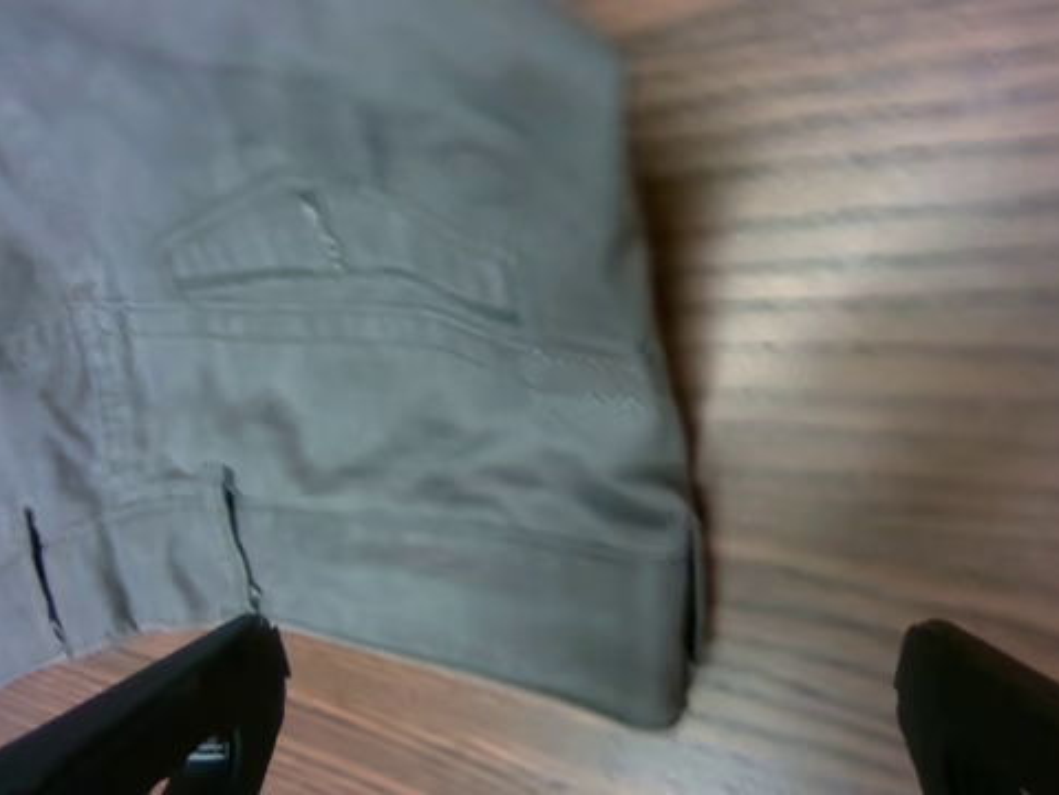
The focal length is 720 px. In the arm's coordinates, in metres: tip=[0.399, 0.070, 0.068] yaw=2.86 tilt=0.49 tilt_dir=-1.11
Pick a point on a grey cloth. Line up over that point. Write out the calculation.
Grey cloth: pixel (279, 363)
Where the gripper would land: (690, 534)
Offset right in the picture ~ -0.125 m
Offset up in the picture ~ 0.035 m
Picture right, in the arm's axes = (cos(yaw), sin(yaw)) = (cos(2.86), sin(2.86)) = (-0.961, 0.278)
Picture up, in the arm's axes = (-sin(yaw), cos(yaw)) = (-0.278, -0.961)
Move = offset right * picture right + offset up * picture up = -0.125 * (-0.961, 0.278) + 0.035 * (-0.278, -0.961) = (0.110, -0.068) m
New position = tip + move = (0.399, 0.070) + (0.110, -0.068) = (0.509, 0.002) m
Distance to move = sqrt(0.110**2 + (-0.068)**2) = 0.129 m
Already lined up (within 0.02 m)? 0.129 >= 0.02, so no
